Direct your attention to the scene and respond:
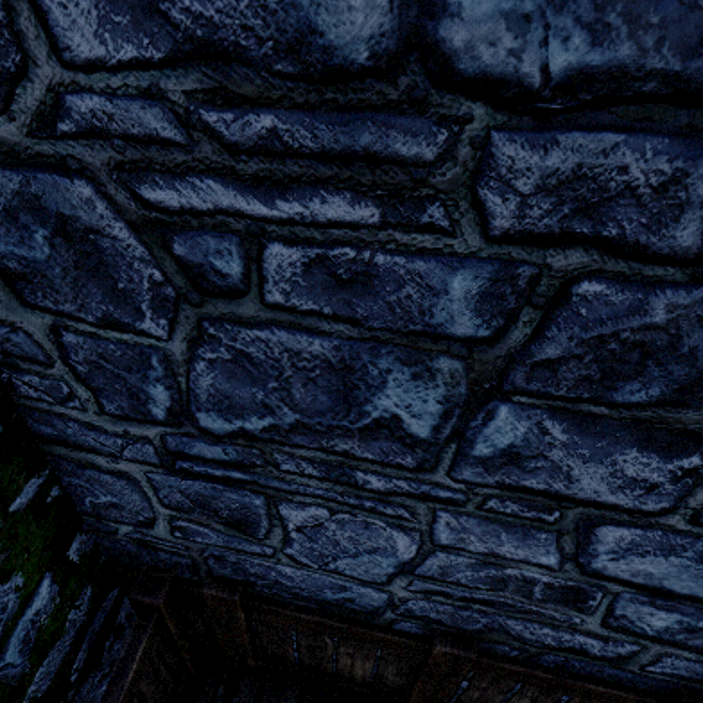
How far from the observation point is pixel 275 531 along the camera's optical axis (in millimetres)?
2045

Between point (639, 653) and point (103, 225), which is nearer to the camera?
point (103, 225)

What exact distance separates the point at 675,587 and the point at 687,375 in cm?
90

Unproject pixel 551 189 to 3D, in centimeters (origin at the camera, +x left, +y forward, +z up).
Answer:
(-33, 106, 27)

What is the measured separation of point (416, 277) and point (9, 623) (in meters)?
1.90

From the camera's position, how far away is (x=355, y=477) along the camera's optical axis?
1.72 meters

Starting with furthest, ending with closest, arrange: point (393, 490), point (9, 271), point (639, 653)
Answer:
1. point (639, 653)
2. point (393, 490)
3. point (9, 271)

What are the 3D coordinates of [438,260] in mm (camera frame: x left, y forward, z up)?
(-161, 1184, 169)

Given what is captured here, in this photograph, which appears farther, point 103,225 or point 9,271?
point 9,271

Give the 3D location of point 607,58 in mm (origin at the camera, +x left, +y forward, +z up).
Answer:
(-355, 924, 410)

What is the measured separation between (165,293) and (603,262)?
929 millimetres

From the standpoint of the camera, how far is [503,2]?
0.90 metres

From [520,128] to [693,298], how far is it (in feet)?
1.52

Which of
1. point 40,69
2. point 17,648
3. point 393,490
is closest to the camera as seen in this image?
point 40,69

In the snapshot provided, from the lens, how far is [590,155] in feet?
3.33

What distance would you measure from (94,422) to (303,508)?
2.48 feet

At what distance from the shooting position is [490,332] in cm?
128

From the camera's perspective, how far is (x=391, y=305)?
1274 mm

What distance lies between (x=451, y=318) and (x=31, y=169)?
3.10 ft

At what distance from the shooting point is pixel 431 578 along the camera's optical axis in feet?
6.74

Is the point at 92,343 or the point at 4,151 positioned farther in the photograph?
the point at 92,343

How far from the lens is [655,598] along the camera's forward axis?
1858 mm

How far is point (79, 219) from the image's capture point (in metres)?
1.26
